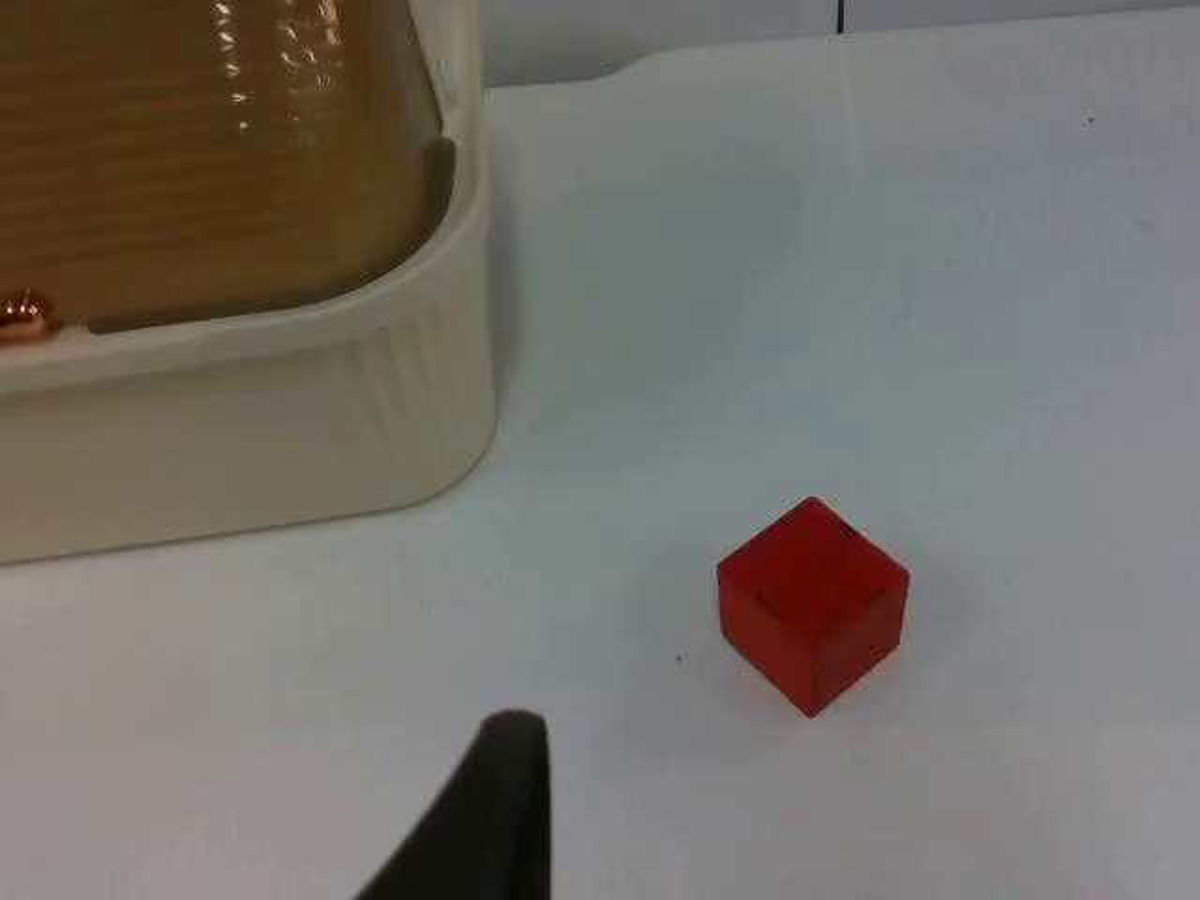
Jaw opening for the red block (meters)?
About 0.067 metres
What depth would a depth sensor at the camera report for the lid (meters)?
About 0.383 metres
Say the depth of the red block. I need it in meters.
About 0.400 metres
